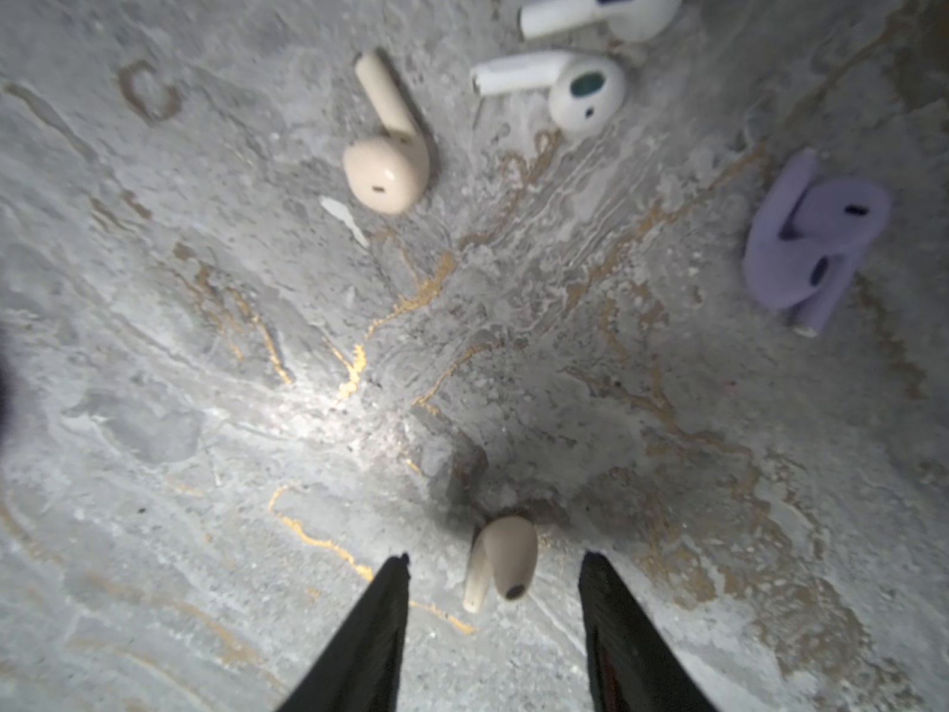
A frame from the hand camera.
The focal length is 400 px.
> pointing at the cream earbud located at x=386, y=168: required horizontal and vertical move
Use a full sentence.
Depth aside, aligning with the cream earbud located at x=386, y=168 needs a move of 2.1 cm left and 8.1 cm up.
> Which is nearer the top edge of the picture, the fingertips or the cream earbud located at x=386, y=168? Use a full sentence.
The cream earbud located at x=386, y=168 is nearer the top of the picture than the fingertips.
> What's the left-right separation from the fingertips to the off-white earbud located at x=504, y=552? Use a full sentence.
Seen from the wrist camera, the off-white earbud located at x=504, y=552 is offset from the fingertips by 0.3 cm right.
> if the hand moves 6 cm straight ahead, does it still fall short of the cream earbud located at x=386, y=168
No
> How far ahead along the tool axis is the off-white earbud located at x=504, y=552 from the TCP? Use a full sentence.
The along-axis distance from the fingertips to the off-white earbud located at x=504, y=552 works out to 0.8 cm.
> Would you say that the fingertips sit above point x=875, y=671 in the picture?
Yes.
